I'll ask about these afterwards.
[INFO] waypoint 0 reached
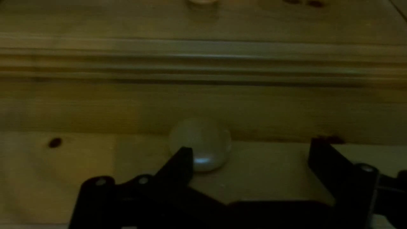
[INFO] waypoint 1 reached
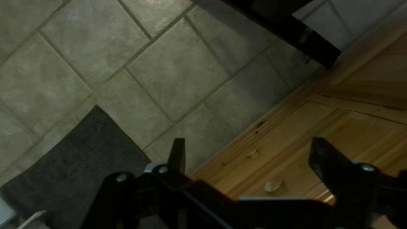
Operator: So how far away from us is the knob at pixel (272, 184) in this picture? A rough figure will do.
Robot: 525 mm
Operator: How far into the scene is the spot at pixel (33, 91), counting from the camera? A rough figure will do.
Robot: 980 mm
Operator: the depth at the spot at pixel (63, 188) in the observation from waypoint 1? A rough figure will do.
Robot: 1050 mm
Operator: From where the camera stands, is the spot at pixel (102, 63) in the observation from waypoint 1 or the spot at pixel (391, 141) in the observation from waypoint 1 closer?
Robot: The spot at pixel (391, 141) in the observation from waypoint 1
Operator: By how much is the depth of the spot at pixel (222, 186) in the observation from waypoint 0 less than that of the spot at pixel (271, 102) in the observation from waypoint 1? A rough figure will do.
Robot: 794 mm
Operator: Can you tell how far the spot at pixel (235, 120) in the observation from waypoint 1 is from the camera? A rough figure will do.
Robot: 999 mm
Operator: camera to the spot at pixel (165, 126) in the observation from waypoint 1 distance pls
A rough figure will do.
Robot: 1032 mm
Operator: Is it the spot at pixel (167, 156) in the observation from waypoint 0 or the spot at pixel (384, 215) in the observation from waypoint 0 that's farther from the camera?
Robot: The spot at pixel (167, 156) in the observation from waypoint 0
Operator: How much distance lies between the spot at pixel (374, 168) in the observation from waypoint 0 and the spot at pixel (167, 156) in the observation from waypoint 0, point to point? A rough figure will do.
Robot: 123 mm
